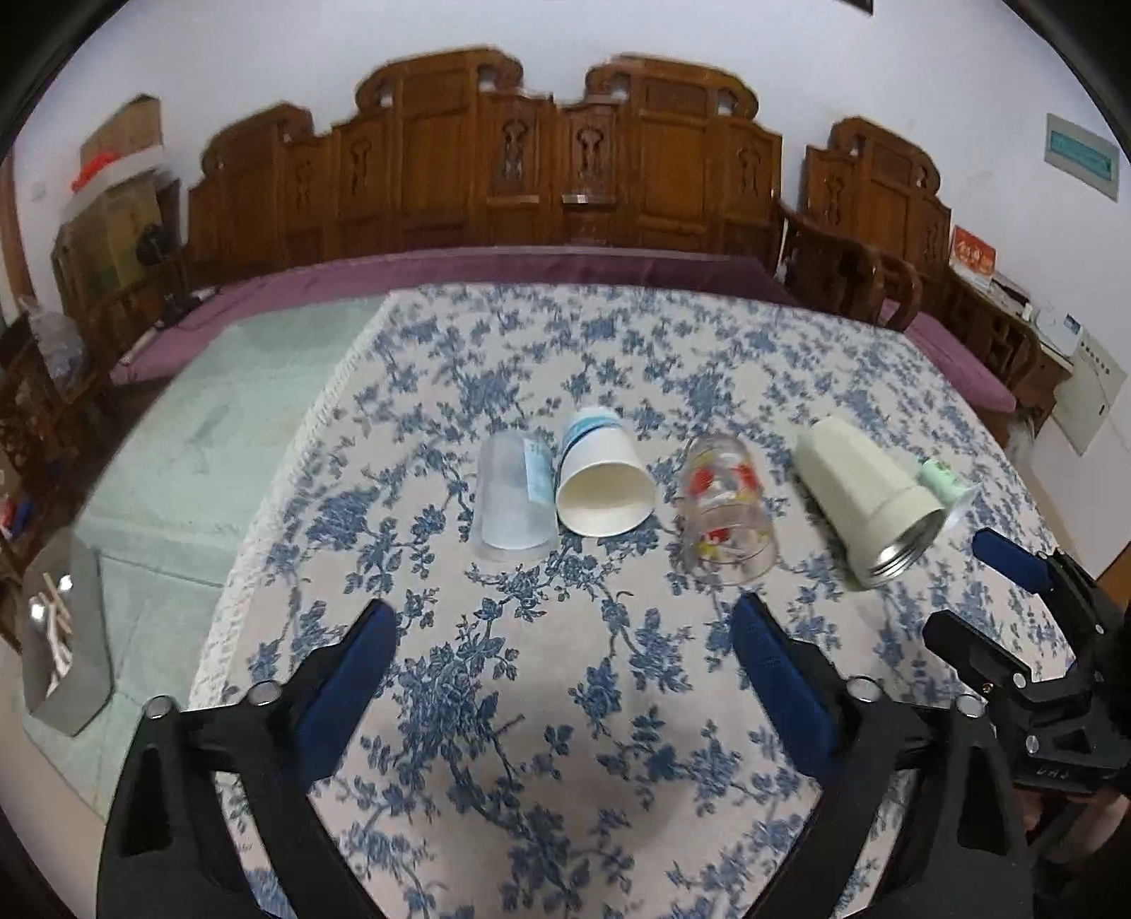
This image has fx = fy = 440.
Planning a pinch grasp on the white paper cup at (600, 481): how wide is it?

6.2cm

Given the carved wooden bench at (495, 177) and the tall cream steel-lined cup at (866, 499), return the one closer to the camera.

The tall cream steel-lined cup

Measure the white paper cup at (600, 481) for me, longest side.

9.0cm

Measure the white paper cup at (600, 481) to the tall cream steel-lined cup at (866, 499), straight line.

20.1cm

